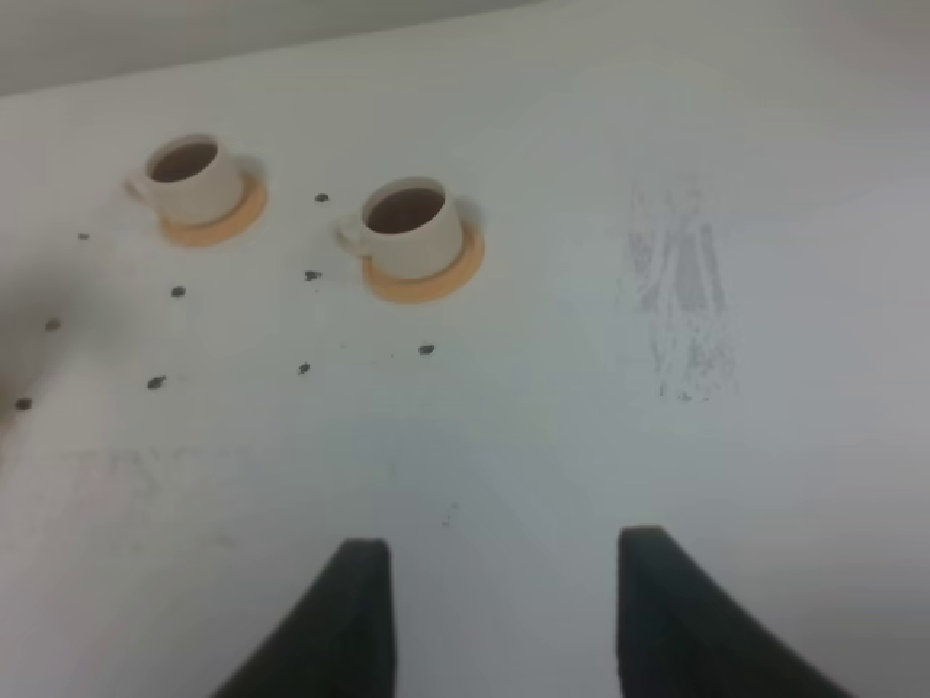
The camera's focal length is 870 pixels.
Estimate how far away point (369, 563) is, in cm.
10.6
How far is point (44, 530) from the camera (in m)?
0.453
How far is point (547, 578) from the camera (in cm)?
37.7
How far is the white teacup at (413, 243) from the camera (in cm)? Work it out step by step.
True size ≈ 6.0 cm
Opposite edges: (374, 192), (436, 272)
Size in the image = √((436 - 374)² + (272 - 192)²) = 101 px
Depth = focal length × true size / size in the image = 870 × 6.0 / 101 = 51.7 cm
